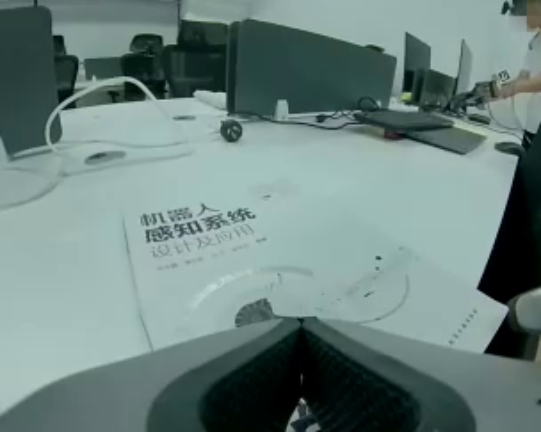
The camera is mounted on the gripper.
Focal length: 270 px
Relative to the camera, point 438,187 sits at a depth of 35.3 centimeters.
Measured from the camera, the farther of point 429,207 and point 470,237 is point 429,207.
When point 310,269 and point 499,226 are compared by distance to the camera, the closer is point 310,269.
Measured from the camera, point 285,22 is 281.0 centimeters away.
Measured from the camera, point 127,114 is 73.7 centimeters away.
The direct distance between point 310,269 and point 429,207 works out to 20.7 centimeters.
